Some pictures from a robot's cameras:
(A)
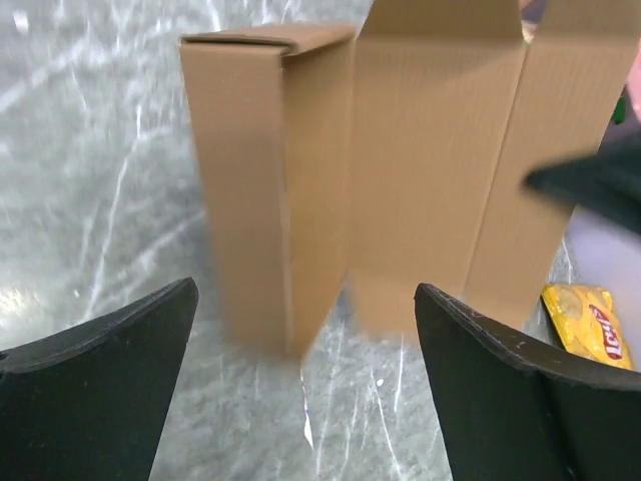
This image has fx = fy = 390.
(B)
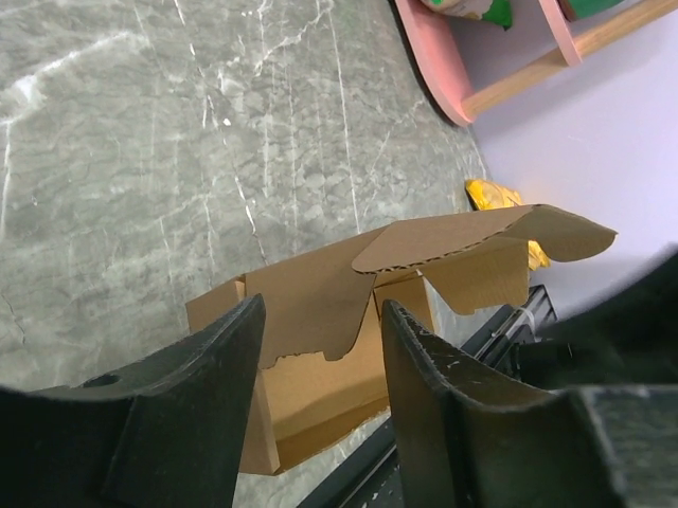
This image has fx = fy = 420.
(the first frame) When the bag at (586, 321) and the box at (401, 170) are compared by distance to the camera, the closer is the box.
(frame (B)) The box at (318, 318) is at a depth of 17.1 cm.
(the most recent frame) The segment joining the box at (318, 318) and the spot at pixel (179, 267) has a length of 10.8 cm.
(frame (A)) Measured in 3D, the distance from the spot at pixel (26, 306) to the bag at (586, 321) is 65.9 cm.
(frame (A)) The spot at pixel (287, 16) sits 41.2 cm from the camera.
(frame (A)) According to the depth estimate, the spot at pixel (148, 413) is 11.0 cm from the camera.
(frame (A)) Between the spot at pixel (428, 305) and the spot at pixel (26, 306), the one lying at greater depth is the spot at pixel (26, 306).
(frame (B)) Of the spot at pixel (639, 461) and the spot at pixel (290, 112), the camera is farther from the spot at pixel (290, 112).
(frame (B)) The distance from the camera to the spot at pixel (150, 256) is 22.6 cm.
